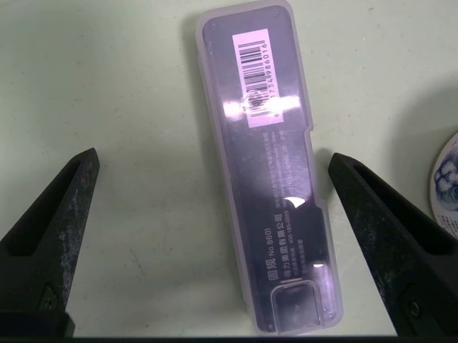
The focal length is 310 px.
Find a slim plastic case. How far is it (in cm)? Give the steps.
Location: (245, 32)
Edges: (224, 177), (313, 161)
Size in the image = √((313 − 224)² + (177 − 161)²) = 90 px
Actual size ≈ 3.3 cm
Depth = focal length × actual size ÷ size in the image = 310 × 3.3 ÷ 90 = 11.4 cm
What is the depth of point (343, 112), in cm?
12.6
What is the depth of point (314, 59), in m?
0.125
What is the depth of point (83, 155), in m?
0.112
